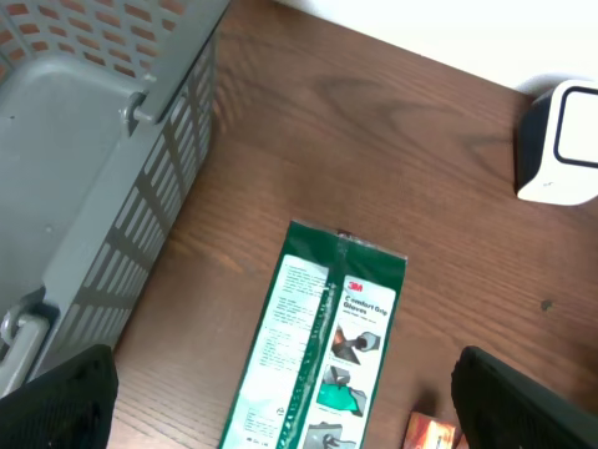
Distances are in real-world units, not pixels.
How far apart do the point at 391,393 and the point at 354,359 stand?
5.5 centimetres

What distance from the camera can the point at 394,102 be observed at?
51.9cm

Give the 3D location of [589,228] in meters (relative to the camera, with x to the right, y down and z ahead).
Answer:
(0.358, 0.005, 0.509)

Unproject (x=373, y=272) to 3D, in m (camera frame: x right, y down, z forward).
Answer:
(0.082, 0.053, 0.454)

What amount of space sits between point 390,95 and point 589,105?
0.708 feet

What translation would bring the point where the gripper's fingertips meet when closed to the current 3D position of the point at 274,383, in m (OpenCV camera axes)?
(-0.020, 0.126, 0.310)

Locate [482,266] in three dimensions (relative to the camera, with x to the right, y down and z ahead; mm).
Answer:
(213, 49, 478)

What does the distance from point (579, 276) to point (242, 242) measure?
1.316 ft

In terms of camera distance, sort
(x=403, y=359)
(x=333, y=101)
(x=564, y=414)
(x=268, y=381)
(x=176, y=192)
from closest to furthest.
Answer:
(x=564, y=414)
(x=176, y=192)
(x=268, y=381)
(x=403, y=359)
(x=333, y=101)

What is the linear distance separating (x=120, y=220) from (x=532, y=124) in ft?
1.599

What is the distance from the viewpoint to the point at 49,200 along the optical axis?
410 mm

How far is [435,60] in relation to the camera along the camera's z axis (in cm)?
54.4

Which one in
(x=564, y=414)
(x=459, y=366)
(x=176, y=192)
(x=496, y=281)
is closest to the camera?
(x=564, y=414)

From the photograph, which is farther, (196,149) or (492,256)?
(492,256)

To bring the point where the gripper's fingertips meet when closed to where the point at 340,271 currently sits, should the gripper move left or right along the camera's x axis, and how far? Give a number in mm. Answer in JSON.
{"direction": "right", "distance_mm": 50}

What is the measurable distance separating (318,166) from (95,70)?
27.4cm

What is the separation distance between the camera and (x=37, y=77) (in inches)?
17.27

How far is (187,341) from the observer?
41.3 centimetres

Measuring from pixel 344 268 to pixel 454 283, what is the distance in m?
0.129

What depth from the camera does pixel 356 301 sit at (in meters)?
0.439

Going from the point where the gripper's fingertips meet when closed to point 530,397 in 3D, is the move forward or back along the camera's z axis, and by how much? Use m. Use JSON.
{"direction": "back", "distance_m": 0.025}

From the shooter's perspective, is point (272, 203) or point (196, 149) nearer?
point (196, 149)

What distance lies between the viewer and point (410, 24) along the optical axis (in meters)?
0.505

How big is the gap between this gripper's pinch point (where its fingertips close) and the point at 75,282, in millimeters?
112

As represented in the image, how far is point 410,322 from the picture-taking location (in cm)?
45.0

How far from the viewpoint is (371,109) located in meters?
0.512
